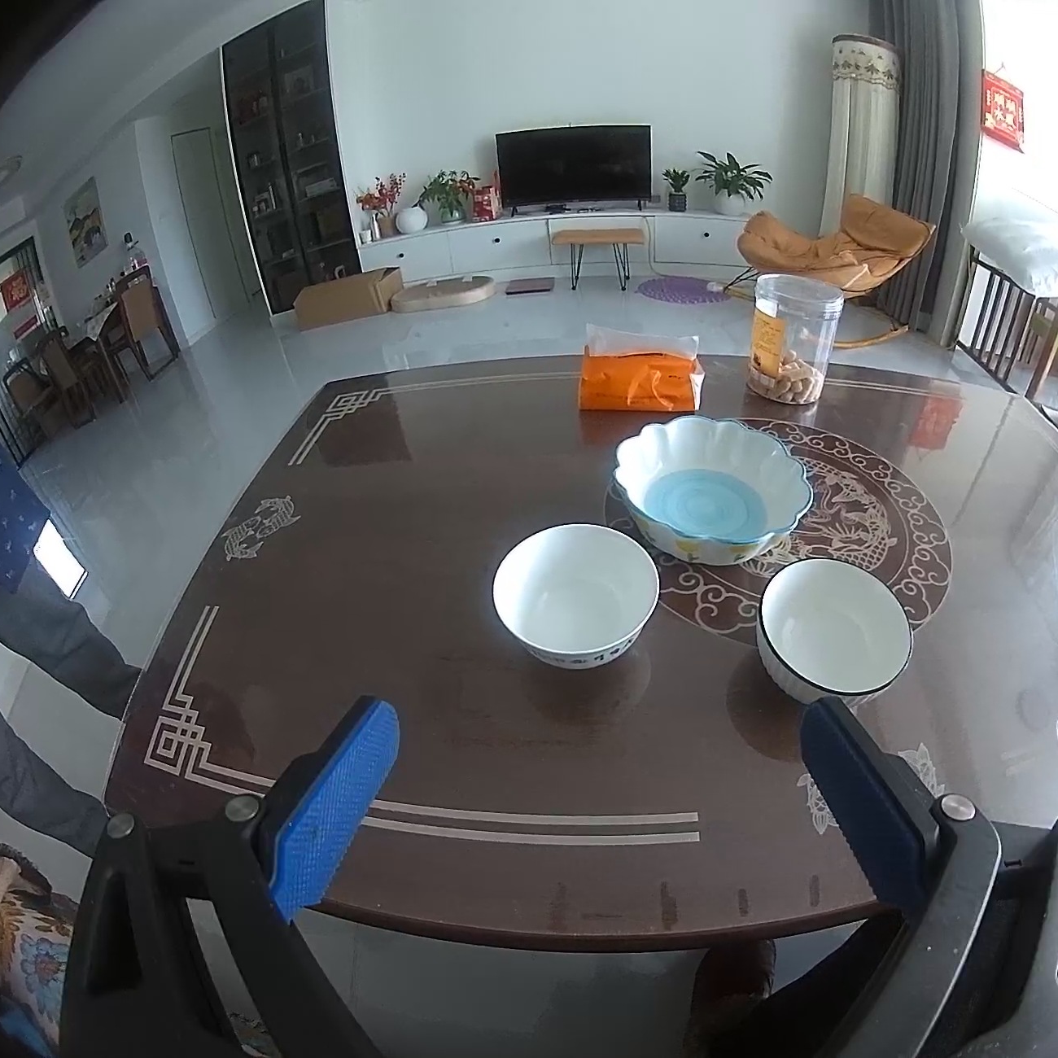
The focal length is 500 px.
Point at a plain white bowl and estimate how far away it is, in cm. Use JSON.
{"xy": [573, 589], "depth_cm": 37.6}
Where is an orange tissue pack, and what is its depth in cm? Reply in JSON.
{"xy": [627, 373], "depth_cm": 56.2}
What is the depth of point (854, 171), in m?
1.829
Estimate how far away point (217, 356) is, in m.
2.568
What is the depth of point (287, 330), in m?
2.578
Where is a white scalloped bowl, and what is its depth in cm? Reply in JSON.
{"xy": [713, 490], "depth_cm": 47.1}
